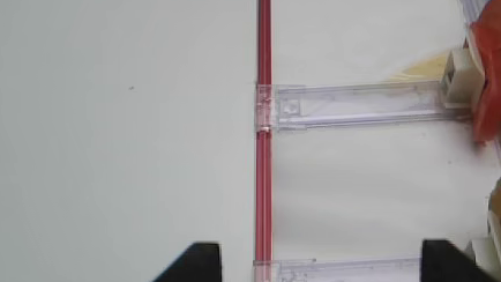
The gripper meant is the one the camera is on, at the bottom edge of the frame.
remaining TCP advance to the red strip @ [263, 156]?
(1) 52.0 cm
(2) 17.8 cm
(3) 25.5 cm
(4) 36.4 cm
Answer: 3
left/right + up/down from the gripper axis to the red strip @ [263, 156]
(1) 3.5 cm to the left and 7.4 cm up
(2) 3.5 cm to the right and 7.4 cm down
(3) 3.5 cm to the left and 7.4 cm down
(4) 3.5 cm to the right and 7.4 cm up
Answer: 3
